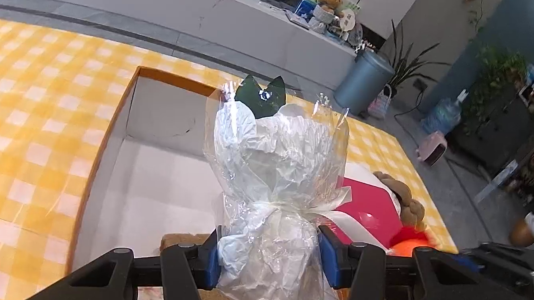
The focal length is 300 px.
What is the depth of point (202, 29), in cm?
155.1
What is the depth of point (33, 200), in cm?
23.4
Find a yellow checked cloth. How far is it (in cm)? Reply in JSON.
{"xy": [39, 94], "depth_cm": 31.9}
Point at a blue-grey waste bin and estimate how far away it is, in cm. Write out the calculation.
Pixel: (370, 73)
Endpoints: (349, 70), (379, 93)
Size in pixels = √((379 − 349)² + (93 − 70)²) = 38 px
Physical size ≈ 23.8 cm
Distance from the camera = focal length × physical size ÷ size in pixels = 300 × 23.8 ÷ 38 = 187.9 cm
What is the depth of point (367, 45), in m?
1.90
